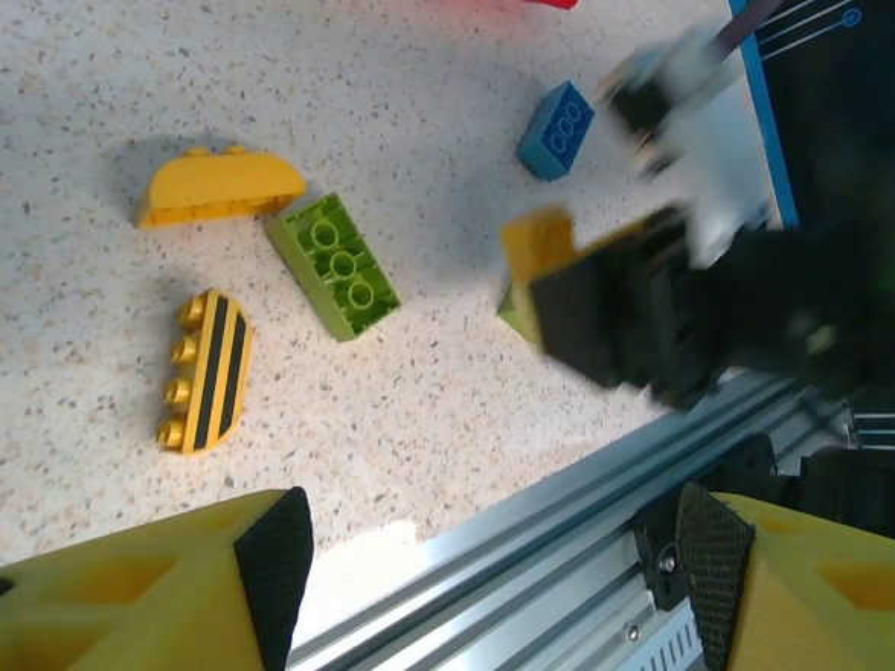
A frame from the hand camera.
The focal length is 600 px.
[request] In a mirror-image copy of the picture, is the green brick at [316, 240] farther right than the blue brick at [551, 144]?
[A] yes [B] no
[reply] [A]
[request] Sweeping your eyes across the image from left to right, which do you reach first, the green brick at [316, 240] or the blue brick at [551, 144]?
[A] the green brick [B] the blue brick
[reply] [A]
